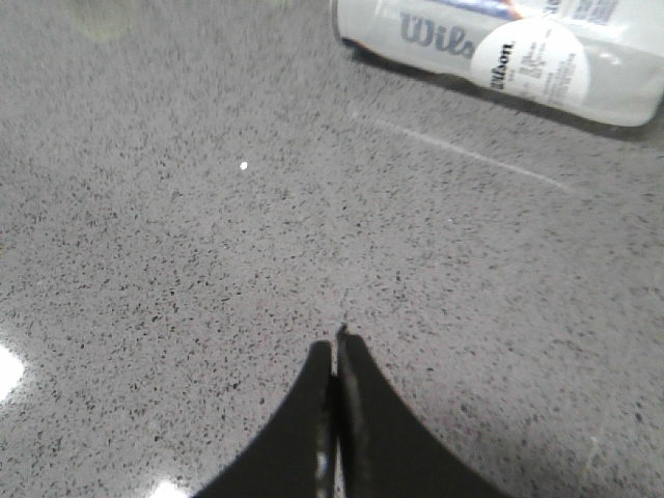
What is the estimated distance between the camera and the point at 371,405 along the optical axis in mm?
84

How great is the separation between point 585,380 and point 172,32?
41.2 centimetres

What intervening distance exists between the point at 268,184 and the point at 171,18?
22.1cm

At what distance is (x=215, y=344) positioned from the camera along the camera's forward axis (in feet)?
0.947

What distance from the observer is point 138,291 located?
31.5cm

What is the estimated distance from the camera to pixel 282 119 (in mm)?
375

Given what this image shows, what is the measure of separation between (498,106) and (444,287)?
0.470ft

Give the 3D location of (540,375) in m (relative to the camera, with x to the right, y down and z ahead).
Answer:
(0.105, 0.068, 0.255)

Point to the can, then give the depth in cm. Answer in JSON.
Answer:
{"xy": [508, 47], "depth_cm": 31.9}

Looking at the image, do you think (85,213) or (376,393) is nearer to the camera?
(376,393)

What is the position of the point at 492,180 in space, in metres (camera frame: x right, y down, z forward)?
(0.102, -0.036, 0.320)

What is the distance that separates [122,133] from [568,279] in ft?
1.064

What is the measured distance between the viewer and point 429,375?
263 millimetres

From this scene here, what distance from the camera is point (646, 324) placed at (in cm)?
26.0

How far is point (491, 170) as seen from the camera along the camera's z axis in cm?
32.4

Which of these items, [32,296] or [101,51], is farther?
[101,51]

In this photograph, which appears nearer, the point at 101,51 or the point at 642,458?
the point at 642,458

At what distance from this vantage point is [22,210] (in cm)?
36.5
